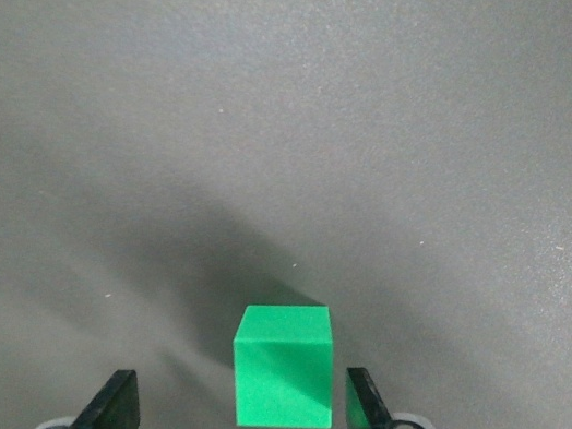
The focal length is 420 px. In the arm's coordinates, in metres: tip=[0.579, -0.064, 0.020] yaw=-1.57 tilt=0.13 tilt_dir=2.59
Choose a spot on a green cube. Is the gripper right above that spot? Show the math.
Green cube: pixel (283, 367)
Where the gripper would land: (243, 402)
Error right in the picture ≈ 0.017 m
Error up in the picture ≈ 0.021 m
Picture right, in the arm's axes = (cos(yaw), sin(yaw)) = (cos(-1.57), sin(-1.57)) = (0.001, -1.000)
Picture up, in the arm's axes = (-sin(yaw), cos(yaw)) = (1.000, 0.001)
Move = error right × picture right + error up × picture up = 0.017 × (0.001, -1.000) + 0.021 × (1.000, 0.001) = (0.021, -0.017) m
New position = tip + move = (0.579, -0.064) + (0.021, -0.017) = (0.600, -0.081) m
Distance to move = √(0.021² + (-0.017)²) = 0.027 m
Lined up (within 0.02 m)? 0.027 ≥ 0.02, so no
